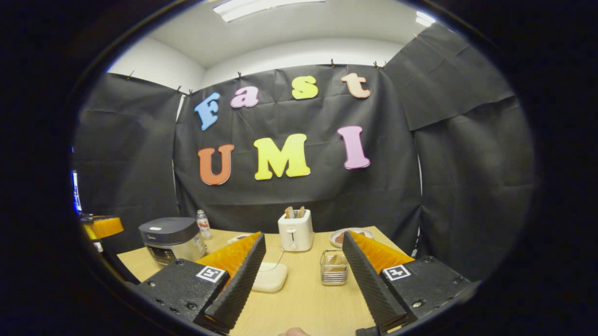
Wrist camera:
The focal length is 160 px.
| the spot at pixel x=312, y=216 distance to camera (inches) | 36 |
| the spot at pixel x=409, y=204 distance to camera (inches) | 32 |
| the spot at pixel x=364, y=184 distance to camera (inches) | 35 |
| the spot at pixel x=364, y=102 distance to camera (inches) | 38 |
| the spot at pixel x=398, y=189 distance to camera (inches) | 33 |
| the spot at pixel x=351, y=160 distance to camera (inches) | 36 |
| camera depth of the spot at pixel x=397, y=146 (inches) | 35 |
